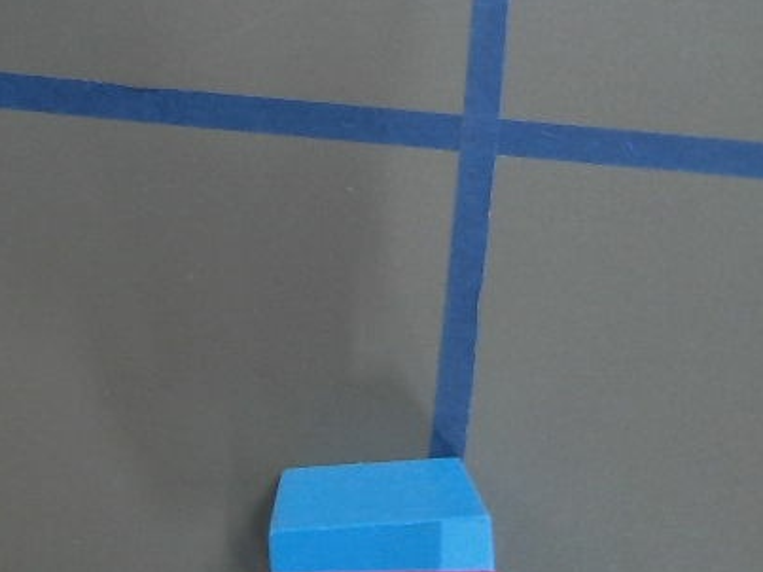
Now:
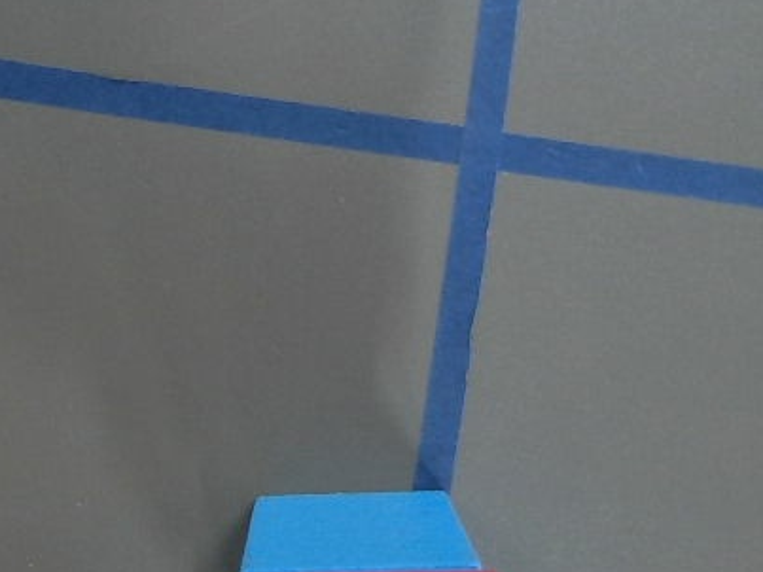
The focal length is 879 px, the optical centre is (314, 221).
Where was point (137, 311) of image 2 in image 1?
[165, 302]
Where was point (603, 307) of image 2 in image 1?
[601, 279]
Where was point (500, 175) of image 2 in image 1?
[499, 158]
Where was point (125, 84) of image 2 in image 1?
[145, 91]
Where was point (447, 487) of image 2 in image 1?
[461, 453]
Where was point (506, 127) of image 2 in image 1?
[502, 114]
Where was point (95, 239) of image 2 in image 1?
[123, 236]
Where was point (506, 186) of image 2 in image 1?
[505, 169]
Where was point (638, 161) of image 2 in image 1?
[629, 140]
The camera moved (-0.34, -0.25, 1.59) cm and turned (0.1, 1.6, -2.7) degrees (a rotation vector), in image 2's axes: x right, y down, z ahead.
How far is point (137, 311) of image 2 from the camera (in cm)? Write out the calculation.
In image 1: (165, 302)
Lens distortion: small
With the camera's turn undone = (165, 302) rotated by (-0.1, -1.6, 2.7) degrees = (136, 296)
Parallax in y = 296 − 311 = -15 px
Pixels from centre = 296 − 221 = 75 px
Depth = (focal length × move down − pixels from centre × move ahead) ÷ parallax = (879 × (-0.25) − 75 × 1.59) ÷ (-15) = (-219.75 − 119.25) ÷ (-15) = -339 ÷ (-15) = 22.6 cm
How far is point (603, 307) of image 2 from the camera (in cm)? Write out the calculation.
In image 1: (601, 279)
Lens distortion: small
With the camera's turn undone = (601, 279) rotated by (-0.1, -1.6, 2.7) degrees = (571, 293)
Parallax in x = 571 − 603 = -32 px
Pixels from centre = 571 − 314 = 257 px
Depth = (focal length × move right − pixels from centre × move ahead) ÷ parallax = (879 × (-0.34) − 257 × 1.59) ÷ (-32) = (-298.86 − 408.63) ÷ (-32) = -707.49 ÷ (-32) = 22.1 cm
